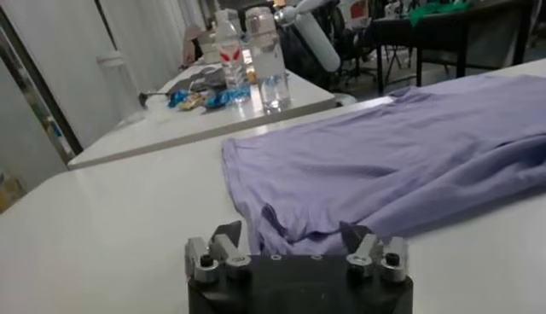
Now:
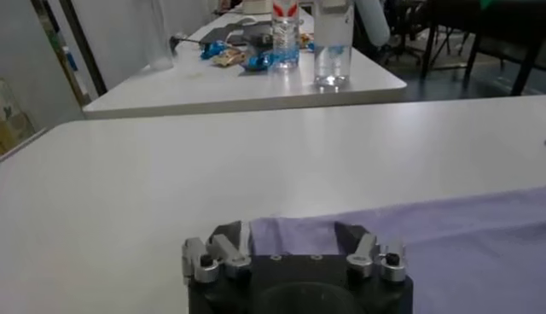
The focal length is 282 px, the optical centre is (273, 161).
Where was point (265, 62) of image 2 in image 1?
[222, 100]
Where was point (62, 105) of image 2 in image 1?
[48, 166]
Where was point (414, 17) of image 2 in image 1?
[361, 42]
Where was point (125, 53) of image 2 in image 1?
[100, 117]
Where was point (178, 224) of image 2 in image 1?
[156, 221]
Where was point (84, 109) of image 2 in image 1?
[69, 164]
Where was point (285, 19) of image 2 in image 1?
[231, 62]
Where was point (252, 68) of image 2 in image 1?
[211, 106]
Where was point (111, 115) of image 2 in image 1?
[94, 164]
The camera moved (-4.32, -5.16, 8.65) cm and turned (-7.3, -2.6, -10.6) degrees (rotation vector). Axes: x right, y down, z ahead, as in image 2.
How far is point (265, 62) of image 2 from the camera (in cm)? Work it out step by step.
Match in image 1: (222, 100)
Lens distortion: small
With the camera's turn undone = (222, 100) rotated by (7.3, 2.6, 10.6) degrees = (249, 54)
Parallax in x = 249 − 265 = -16 px
Pixels from centre = 249 − 273 = -24 px
Depth = (focal length × move right − pixels from centre × move ahead) ÷ parallax = (282 × (-4.32) − (-24) × 8.65) ÷ (-16) = (-1218.24 − (-207.6)) ÷ (-16) = -1010.64 ÷ (-16) = 63.2 cm
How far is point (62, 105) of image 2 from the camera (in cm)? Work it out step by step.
Match in image 1: (48, 166)
Lens distortion: small
With the camera's turn undone = (48, 166) rotated by (7.3, 2.6, 10.6) degrees = (71, 91)
Parallax in y = 91 − 105 = -14 px
Pixels from centre = 91 − 161 = -70 px
Depth = (focal length × move down − pixels from centre × move ahead) ÷ parallax = (282 × (-5.16) − (-70) × 8.65) ÷ (-14) = (-1455.12 − (-605.5)) ÷ (-14) = -849.62 ÷ (-14) = 60.7 cm
